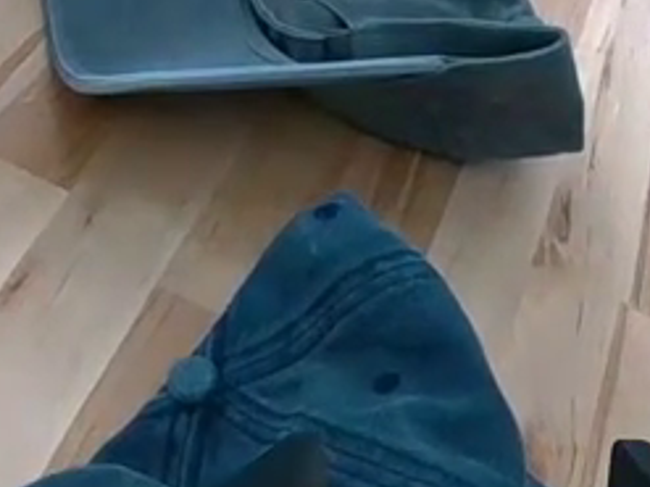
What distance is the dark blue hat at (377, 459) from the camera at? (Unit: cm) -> It's roughly 23.1 cm from the lens.
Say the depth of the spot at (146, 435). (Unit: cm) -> Approximately 27.6 cm.
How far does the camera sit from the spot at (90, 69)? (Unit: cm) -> Its depth is about 34.2 cm.
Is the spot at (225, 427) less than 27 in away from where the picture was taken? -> yep
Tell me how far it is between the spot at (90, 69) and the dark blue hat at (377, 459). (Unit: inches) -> 7.7 in
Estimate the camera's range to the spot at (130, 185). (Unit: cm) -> The camera is 33.6 cm from the spot at (130, 185).
